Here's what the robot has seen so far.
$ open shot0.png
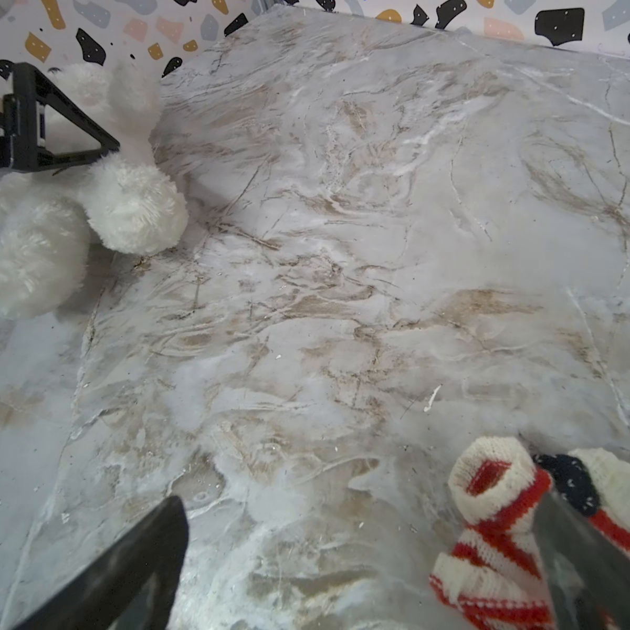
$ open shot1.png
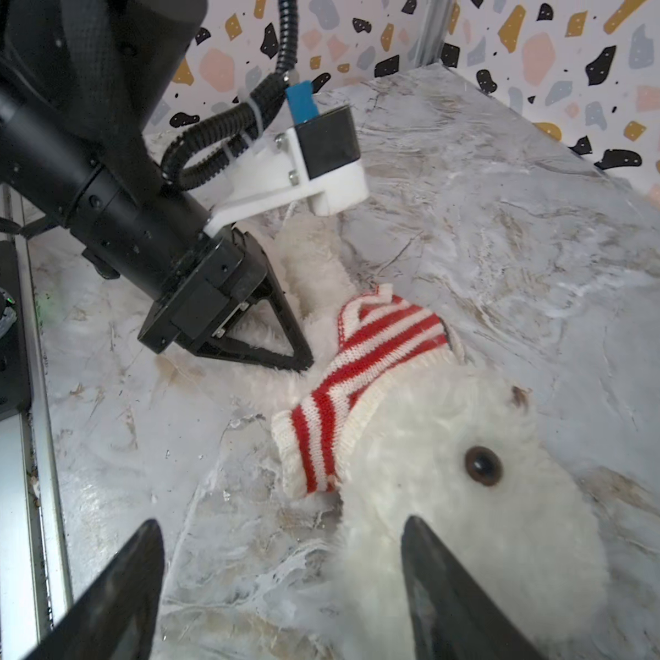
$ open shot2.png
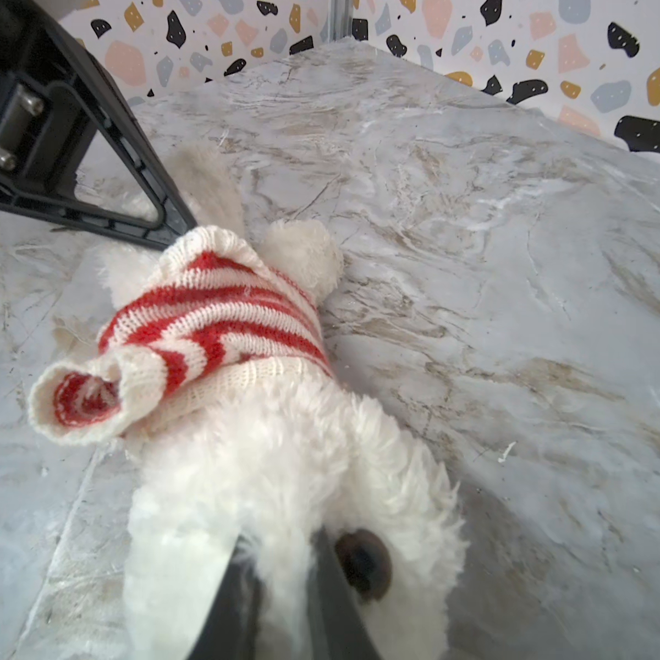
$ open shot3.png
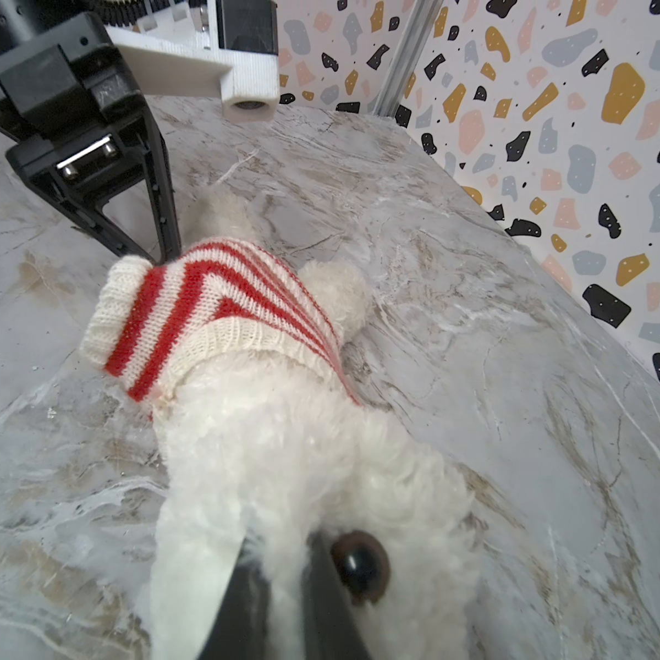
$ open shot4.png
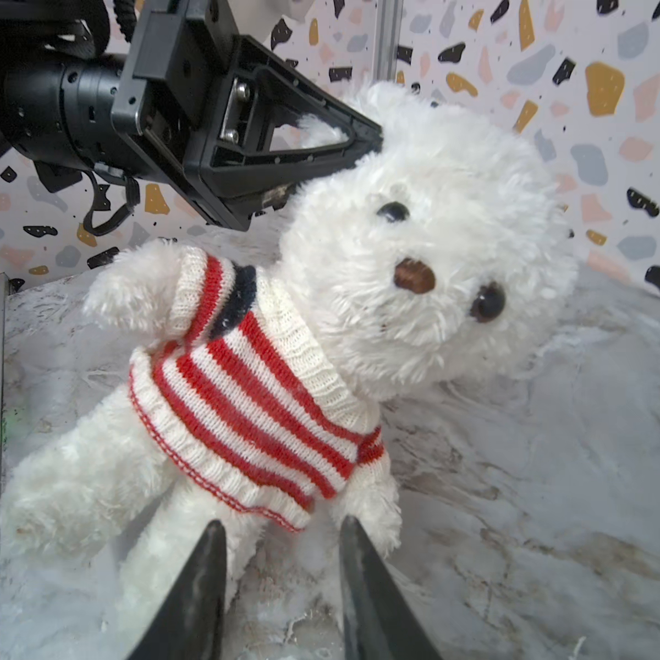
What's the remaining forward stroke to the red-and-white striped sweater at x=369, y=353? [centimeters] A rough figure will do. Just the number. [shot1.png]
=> 13
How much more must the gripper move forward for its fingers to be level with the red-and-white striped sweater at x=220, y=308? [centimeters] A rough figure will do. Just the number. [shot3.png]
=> 9
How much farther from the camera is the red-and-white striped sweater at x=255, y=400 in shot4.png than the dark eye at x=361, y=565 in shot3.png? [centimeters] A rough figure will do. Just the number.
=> 8
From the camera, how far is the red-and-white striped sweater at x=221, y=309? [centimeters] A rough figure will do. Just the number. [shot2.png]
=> 14
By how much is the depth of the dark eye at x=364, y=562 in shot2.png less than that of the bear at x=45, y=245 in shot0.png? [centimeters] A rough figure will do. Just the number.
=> 19
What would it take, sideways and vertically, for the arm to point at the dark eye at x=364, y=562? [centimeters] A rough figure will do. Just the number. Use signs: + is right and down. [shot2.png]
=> +2, +0
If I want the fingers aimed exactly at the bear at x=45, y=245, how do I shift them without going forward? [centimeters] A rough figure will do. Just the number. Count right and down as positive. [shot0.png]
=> -24, +0
